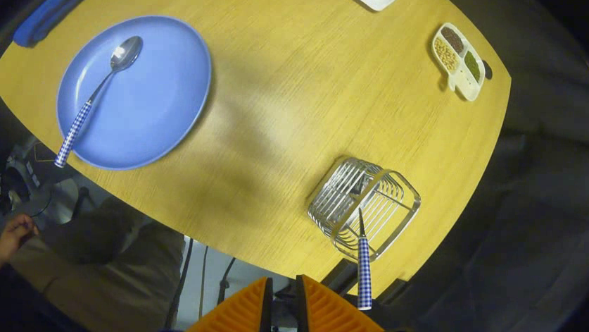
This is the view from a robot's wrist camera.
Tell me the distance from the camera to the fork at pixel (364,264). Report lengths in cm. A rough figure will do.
20

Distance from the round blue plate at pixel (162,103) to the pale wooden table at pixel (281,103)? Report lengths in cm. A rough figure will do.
14

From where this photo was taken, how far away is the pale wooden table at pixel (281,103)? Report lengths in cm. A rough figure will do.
26

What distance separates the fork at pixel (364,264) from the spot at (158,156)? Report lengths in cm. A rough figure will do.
24

